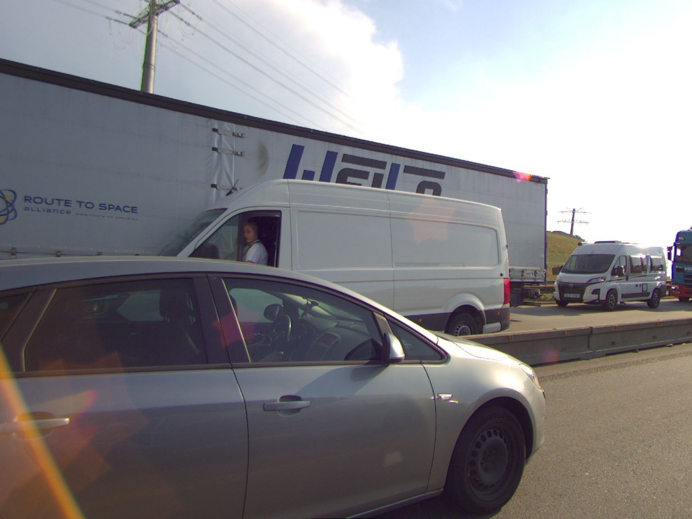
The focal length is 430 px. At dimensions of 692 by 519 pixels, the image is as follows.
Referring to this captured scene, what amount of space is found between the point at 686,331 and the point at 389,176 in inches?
281

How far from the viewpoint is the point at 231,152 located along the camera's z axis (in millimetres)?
7626

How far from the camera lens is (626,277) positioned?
52.2ft

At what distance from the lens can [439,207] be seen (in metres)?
6.78

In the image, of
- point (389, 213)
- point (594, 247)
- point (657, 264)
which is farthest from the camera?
point (657, 264)

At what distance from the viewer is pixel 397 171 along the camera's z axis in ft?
31.2

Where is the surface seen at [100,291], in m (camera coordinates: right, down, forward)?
(-0.98, 0.12, 1.73)

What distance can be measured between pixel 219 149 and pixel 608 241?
49.6 ft

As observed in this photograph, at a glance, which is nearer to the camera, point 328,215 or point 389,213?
point 328,215

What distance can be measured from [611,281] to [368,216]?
13.3 metres

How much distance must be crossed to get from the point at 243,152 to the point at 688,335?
9.88 metres

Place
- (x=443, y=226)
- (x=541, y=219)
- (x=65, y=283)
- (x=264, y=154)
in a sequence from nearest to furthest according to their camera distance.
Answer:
(x=65, y=283), (x=443, y=226), (x=264, y=154), (x=541, y=219)

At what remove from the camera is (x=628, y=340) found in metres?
7.72

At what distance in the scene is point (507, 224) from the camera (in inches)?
302

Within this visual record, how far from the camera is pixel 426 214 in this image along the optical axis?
665cm

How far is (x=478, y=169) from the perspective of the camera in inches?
423

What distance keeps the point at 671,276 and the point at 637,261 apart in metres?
6.78

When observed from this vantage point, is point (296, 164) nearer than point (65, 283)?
No

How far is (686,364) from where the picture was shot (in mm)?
6412

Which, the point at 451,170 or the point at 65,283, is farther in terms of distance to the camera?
the point at 451,170

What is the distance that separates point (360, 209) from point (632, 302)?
641 inches

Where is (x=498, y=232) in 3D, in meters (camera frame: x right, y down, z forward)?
(2.72, -0.46, 7.51)

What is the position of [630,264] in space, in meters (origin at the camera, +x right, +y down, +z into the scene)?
(11.07, 0.20, 16.30)
